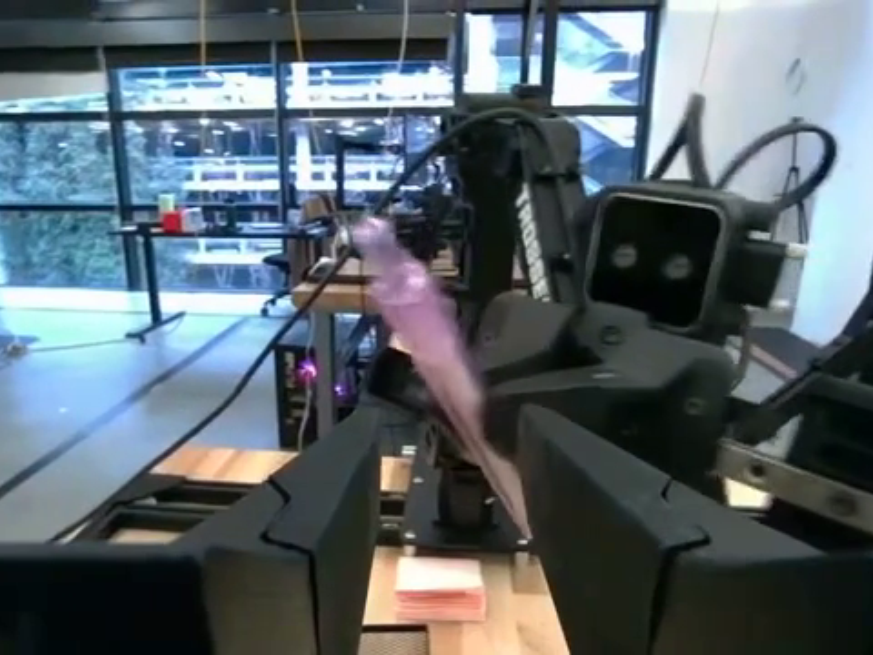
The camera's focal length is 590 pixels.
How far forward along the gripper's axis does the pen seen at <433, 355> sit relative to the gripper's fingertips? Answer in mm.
6

